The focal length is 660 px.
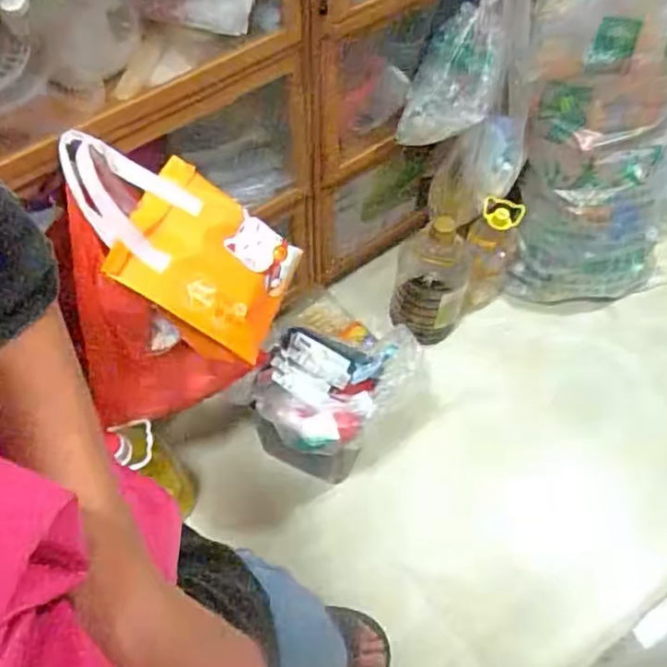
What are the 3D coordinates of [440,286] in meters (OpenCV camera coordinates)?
(0.232, -0.103, 1.434)

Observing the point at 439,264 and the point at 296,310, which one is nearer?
the point at 439,264

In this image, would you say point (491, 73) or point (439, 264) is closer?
point (491, 73)

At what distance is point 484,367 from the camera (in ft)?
5.352

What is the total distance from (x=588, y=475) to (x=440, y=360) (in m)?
0.472

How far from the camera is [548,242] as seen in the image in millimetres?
1504

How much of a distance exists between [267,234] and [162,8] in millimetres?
353

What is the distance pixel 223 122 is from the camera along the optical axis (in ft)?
3.919

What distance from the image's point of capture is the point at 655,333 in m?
1.587

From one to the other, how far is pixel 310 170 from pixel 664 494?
1.130 metres

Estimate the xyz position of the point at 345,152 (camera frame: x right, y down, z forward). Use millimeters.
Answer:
(23, -371, 1358)

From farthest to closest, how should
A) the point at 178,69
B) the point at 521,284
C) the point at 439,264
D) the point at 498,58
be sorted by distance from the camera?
the point at 521,284 > the point at 439,264 > the point at 498,58 > the point at 178,69

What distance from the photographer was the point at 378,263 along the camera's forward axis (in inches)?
65.82

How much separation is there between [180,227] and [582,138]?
2.835 feet

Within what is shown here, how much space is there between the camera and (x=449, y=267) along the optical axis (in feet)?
4.594

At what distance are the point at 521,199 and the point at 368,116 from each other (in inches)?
15.64

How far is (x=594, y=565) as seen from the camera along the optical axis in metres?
1.630

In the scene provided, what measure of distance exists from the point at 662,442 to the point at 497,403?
394 mm

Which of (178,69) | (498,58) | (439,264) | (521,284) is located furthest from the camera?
(521,284)

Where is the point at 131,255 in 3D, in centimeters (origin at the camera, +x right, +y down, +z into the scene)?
(-26.4, -10.2, 86.7)

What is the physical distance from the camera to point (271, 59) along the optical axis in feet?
3.332

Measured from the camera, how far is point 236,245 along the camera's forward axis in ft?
3.081

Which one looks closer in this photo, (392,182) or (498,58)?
(498,58)
